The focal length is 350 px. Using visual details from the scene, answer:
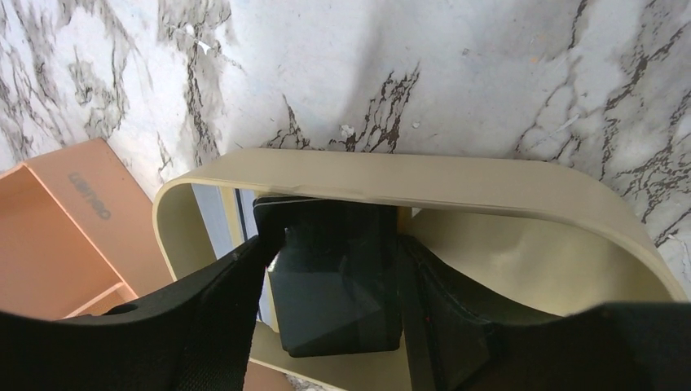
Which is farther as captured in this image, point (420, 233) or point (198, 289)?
point (420, 233)

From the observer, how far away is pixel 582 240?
0.127m

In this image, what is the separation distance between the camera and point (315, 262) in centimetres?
14.0

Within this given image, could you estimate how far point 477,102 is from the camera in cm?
12.0

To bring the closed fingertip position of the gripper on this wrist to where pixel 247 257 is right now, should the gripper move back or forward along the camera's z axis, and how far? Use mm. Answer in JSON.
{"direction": "back", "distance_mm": 33}

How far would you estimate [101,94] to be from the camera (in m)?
0.199

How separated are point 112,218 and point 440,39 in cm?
20.2

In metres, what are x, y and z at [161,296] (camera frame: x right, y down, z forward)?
(-0.045, 0.023, 0.084)

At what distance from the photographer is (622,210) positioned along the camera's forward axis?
9.8 centimetres

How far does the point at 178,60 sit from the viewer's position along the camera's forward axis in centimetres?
16.5

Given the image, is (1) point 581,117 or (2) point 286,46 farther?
(2) point 286,46

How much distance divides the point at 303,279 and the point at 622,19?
13.4 cm

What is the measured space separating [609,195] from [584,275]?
45 mm

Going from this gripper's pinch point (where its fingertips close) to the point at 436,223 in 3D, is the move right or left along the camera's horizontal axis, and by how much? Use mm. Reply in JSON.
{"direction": "right", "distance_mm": 43}

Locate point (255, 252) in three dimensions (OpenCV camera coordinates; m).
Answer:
(-0.033, 0.019, 0.125)

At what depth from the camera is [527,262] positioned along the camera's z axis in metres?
0.140

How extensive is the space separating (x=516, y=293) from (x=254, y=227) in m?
0.114

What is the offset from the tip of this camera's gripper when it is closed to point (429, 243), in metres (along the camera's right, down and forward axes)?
(0.041, 0.000, 0.000)

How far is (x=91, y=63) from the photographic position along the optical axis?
0.623 feet

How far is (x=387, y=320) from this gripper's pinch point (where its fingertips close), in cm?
4.1

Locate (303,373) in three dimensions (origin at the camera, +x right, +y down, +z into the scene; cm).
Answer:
(-2.1, 8.0, 16.3)

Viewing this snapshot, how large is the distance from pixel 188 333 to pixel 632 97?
0.133m

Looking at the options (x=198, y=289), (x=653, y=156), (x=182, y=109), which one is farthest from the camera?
(x=182, y=109)

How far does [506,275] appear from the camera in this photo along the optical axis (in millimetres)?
146

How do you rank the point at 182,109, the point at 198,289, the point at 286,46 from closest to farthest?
the point at 198,289, the point at 286,46, the point at 182,109

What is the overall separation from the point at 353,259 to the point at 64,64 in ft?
0.666

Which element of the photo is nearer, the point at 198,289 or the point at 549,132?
the point at 198,289
